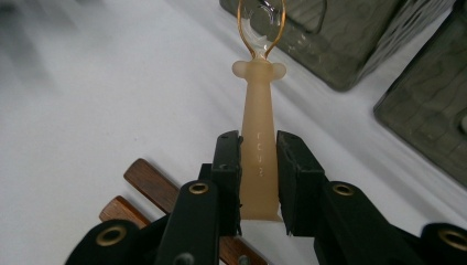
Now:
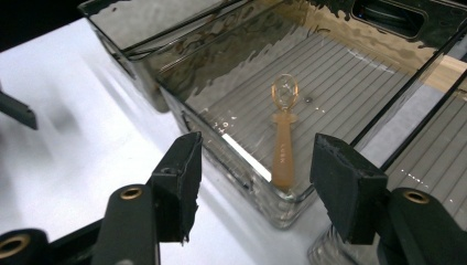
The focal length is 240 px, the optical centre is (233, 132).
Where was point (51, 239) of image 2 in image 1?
[81, 98]
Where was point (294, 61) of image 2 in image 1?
out of view
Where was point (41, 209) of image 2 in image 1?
[67, 73]
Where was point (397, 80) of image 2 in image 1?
out of view
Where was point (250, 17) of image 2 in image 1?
out of view
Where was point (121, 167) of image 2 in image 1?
[154, 37]
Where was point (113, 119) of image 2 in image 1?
out of view
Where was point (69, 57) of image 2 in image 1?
out of view
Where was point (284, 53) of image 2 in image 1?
out of view
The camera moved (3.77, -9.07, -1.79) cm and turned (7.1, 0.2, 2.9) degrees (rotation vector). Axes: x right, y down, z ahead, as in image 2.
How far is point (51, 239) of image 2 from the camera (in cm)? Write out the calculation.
Match in image 1: (81, 98)
Lens distortion: small
Without the rotation = (81, 98) rotated by (-7.1, -0.2, -2.9) degrees = (80, 136)
Shift in y = 136 - 239 = -103 px
Pixels from centre = 136 - 132 = 4 px
Depth = (focal length × move down - pixels from centre × move ahead) / shift = (240 × (-9.07) - 4 × (-1.79)) / (-103) = (-2176.8 - (-7.16)) / (-103) = -2169.64 / (-103) = 21.1 cm
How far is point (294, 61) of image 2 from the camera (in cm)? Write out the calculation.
Match in image 1: out of view, so can't triangulate
Estimated depth ≈ 31.0 cm
